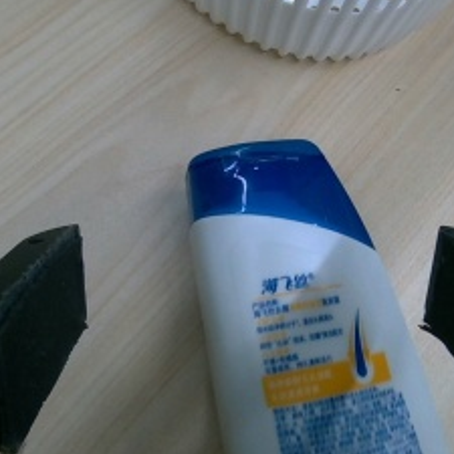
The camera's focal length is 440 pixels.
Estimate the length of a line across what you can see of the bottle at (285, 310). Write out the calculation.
Real size ≈ 5.4 cm
Edges: (207, 323), (395, 294)
Size in the image = √((395 - 207)² + (323 - 294)²) = 190 px
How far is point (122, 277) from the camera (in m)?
0.147
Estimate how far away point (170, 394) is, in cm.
13.8
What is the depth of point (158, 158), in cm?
16.0
